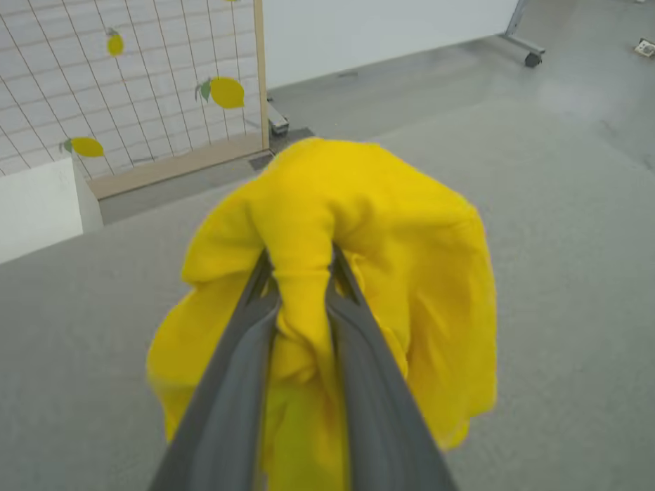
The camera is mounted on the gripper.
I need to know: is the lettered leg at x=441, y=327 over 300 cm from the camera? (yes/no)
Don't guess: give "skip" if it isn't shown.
skip

Figure out whether the point at x=521, y=268 or the caster at x=532, y=58 is nearer the camera. Don't guess: give "skip" if it isn't shown.
the point at x=521, y=268

Not the pixel distance, the real one: how far is the point at x=347, y=20 from the point at x=263, y=74?
40.8 cm

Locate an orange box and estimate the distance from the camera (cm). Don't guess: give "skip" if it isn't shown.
skip

I want to know how far the point at x=532, y=279 is from the camera.
34.7 cm

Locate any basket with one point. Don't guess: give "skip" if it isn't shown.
skip

